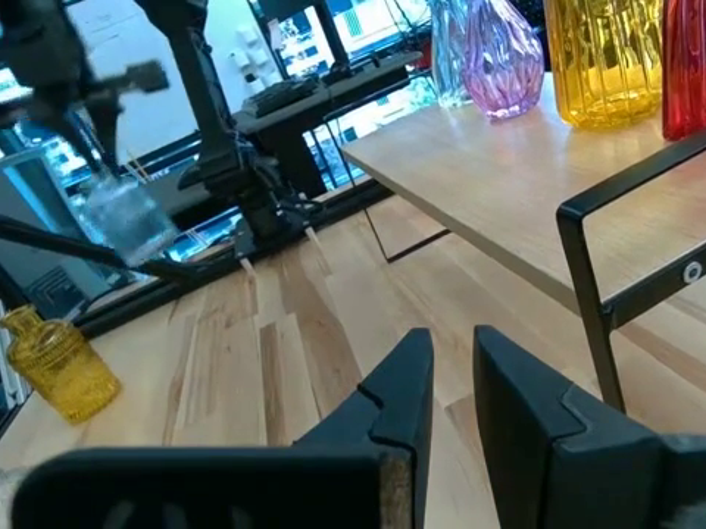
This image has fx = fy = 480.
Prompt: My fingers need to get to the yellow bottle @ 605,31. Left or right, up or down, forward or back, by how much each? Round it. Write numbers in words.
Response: nine centimetres right, eight centimetres up, seventeen centimetres forward

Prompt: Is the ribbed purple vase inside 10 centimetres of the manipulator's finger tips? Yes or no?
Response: no

